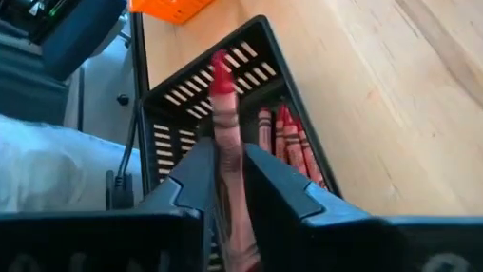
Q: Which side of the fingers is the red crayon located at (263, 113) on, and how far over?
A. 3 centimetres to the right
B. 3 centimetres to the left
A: A
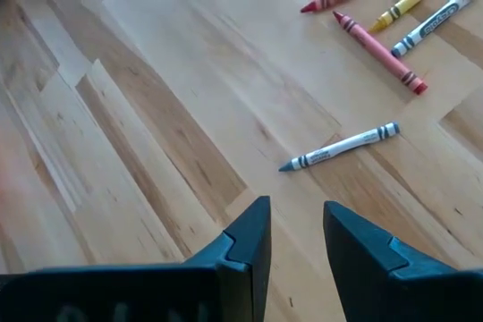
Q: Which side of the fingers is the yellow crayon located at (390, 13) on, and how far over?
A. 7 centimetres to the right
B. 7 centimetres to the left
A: A
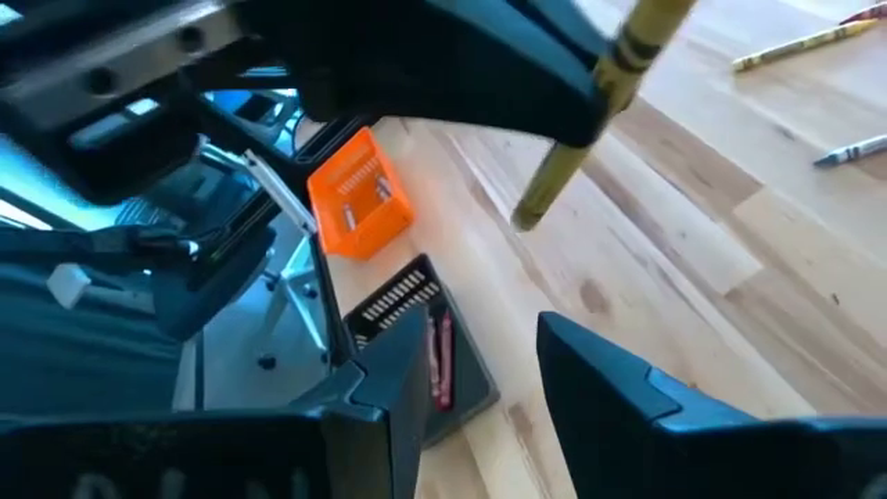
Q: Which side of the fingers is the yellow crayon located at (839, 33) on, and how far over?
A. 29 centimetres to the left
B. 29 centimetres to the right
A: B
